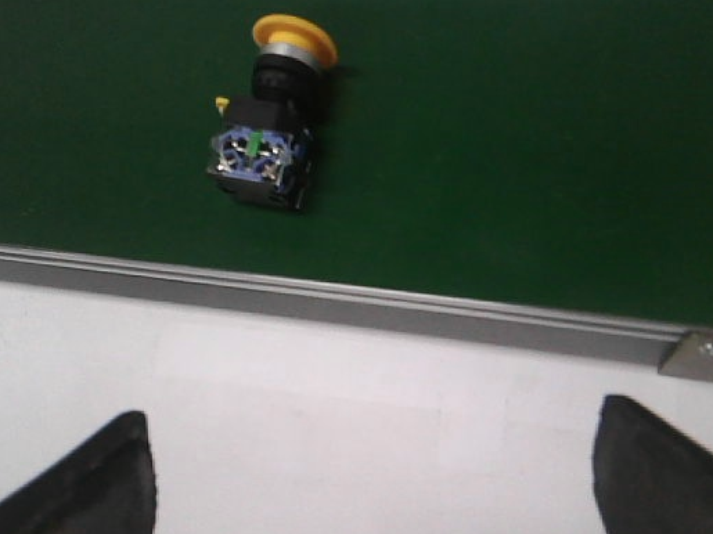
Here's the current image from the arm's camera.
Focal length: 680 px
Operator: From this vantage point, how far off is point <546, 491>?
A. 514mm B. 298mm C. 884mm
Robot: B.
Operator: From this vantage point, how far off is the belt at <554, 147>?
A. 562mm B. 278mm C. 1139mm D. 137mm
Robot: B.
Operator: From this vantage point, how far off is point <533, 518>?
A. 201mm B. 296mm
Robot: B.
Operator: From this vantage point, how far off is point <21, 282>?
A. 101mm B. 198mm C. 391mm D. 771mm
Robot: C.
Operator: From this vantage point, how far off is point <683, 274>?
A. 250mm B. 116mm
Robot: A.
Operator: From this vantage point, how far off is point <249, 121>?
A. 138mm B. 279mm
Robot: B.
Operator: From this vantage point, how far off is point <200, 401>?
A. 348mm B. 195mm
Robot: A.
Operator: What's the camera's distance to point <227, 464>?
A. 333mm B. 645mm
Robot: A.
